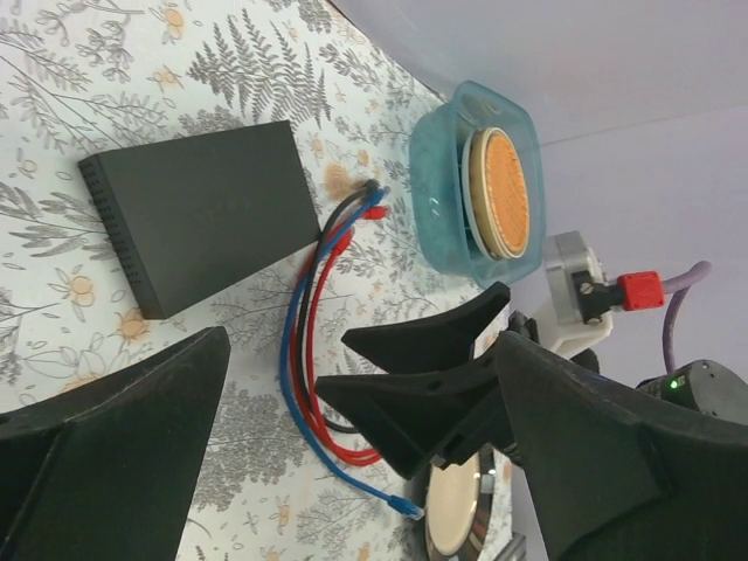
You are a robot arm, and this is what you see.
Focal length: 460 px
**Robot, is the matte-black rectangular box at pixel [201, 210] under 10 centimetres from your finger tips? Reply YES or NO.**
NO.

